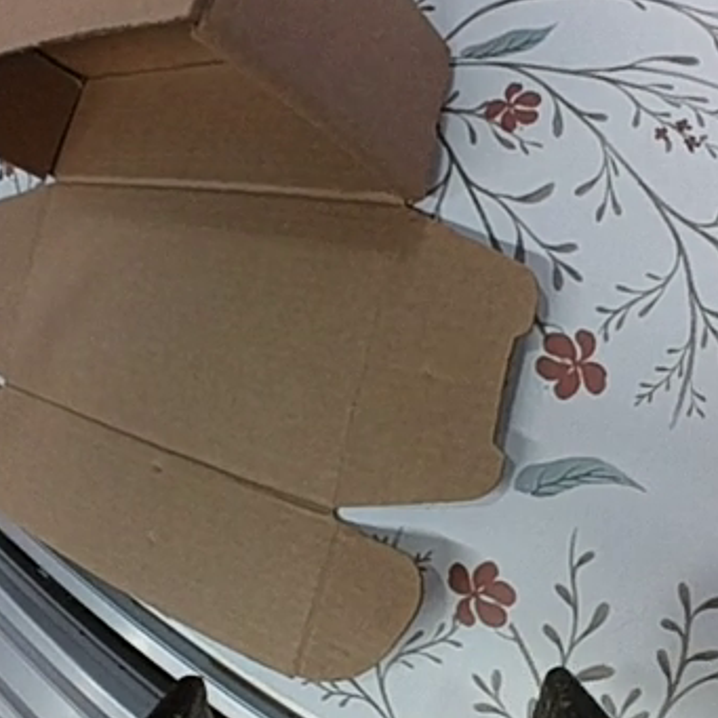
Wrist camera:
Prompt: Approach-axis distance from fingertips to the paper box at column 213, row 321, please.
a. 0.15 m
b. 0.08 m
Response: a

Prompt: How far do the fingertips need to slide left or right to match up with the paper box at column 213, row 321?
a. 0.05 m to the right
b. 0.05 m to the left
Response: b

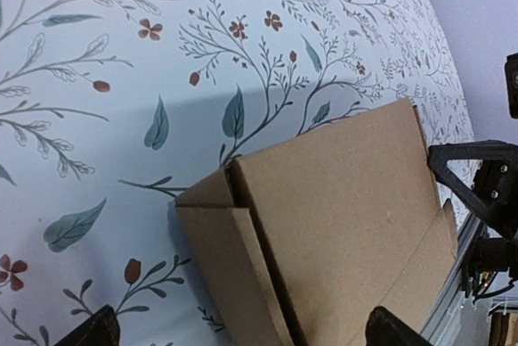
Prompt: Approach-axis distance from fingertips to the paper box at column 334, row 221, please.
a. 0.02 m
b. 0.04 m
c. 0.07 m
Response: b

Prompt: How far do the fingertips need to slide left or right to match up with the paper box at column 334, row 221?
a. 0.04 m to the right
b. 0.04 m to the left
Response: a

